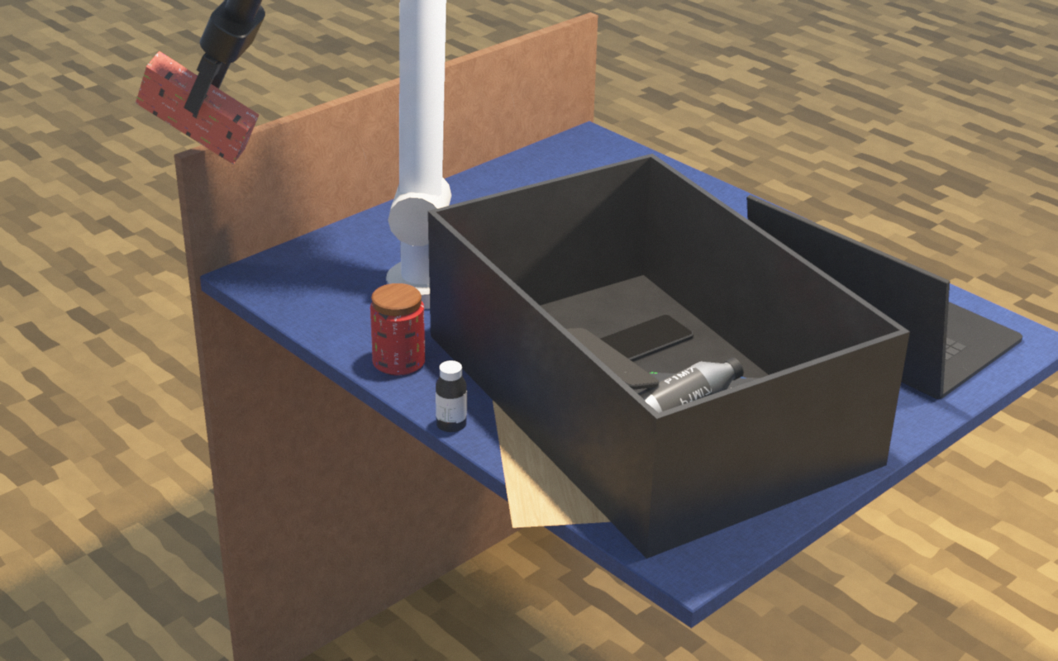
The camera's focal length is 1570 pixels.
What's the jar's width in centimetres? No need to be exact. 8 centimeters
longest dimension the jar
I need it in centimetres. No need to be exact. 14 centimeters
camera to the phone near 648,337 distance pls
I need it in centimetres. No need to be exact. 242 centimeters
